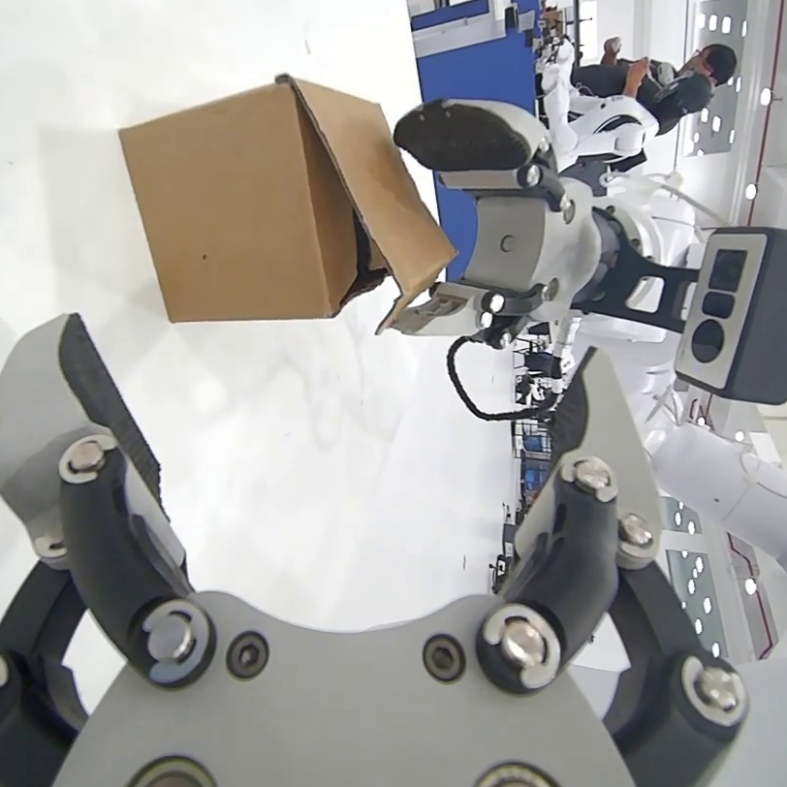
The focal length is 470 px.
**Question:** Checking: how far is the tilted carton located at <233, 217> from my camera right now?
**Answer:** Estimated at 6.8 in.

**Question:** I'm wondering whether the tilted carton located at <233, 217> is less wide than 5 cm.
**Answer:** nope

